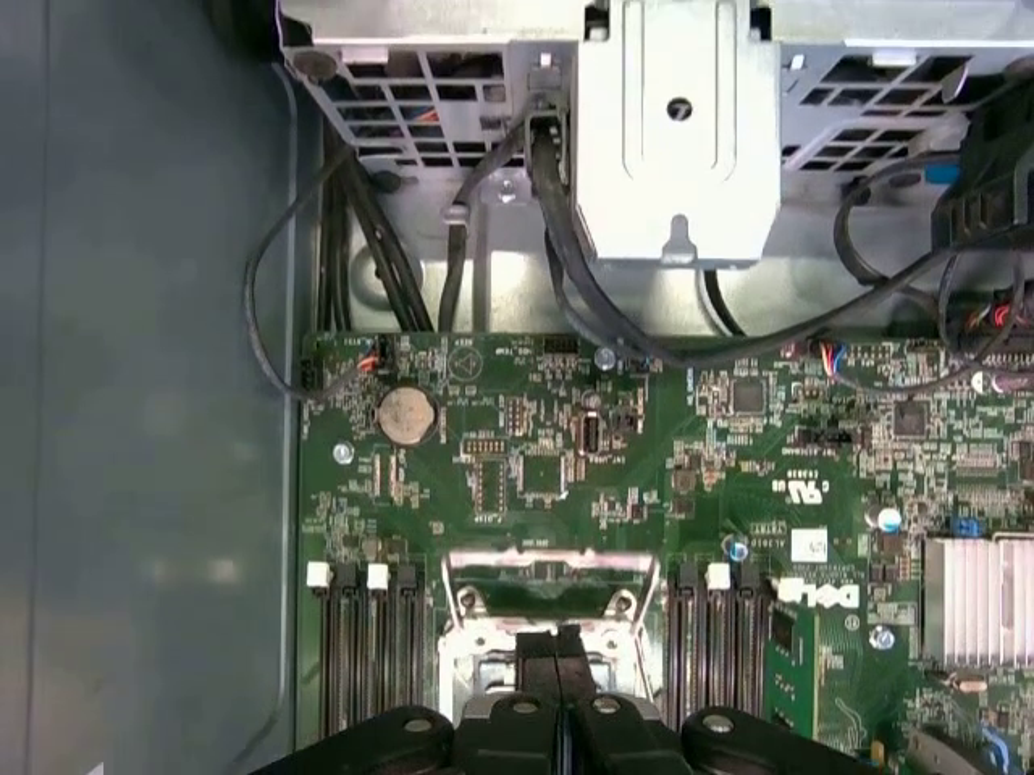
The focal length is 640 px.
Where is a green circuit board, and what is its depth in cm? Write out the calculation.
Pixel: (755, 469)
Edge pixels: (299, 535), (922, 559)
Apparent size = √((922 − 299)² + (559 − 535)²) = 623 px
Physical size ≈ 22.5 cm
Distance from the camera = focal length × physical size / apparent size = 640 × 22.5 / 623 = 23.1 cm
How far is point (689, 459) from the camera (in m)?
0.230
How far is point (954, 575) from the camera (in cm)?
21.9
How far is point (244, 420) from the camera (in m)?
0.195
